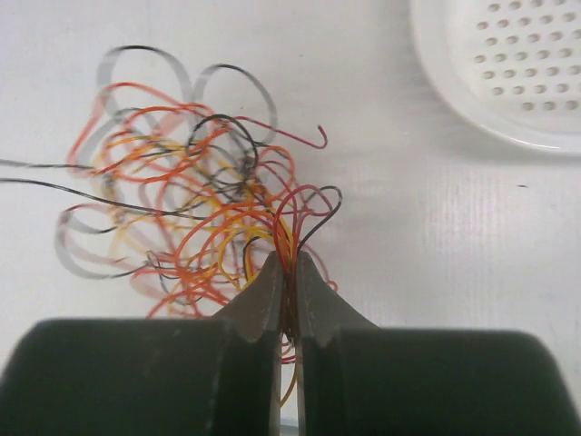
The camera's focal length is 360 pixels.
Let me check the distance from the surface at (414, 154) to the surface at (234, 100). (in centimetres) around 15.2 centimetres
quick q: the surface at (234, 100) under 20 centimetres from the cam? no
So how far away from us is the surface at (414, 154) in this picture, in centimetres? around 25.5 centimetres
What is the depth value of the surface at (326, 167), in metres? around 0.274 metres
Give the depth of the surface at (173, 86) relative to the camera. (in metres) around 0.312 metres
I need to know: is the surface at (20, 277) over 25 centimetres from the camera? yes
